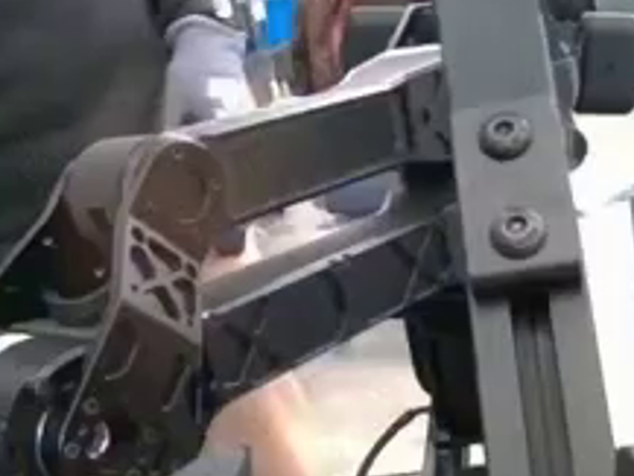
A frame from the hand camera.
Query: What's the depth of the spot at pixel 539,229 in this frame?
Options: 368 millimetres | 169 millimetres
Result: 169 millimetres
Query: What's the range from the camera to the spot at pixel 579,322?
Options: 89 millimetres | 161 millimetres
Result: 161 millimetres
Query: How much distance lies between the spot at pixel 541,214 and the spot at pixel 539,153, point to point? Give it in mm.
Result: 13 millimetres
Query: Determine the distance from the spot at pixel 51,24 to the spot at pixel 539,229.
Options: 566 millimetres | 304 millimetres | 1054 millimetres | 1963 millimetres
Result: 566 millimetres
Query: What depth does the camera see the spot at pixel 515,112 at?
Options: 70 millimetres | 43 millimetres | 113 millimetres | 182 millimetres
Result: 182 millimetres
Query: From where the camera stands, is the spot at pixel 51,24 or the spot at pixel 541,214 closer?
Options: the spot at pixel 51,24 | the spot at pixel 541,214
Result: the spot at pixel 541,214
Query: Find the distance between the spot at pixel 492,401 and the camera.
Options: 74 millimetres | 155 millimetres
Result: 155 millimetres
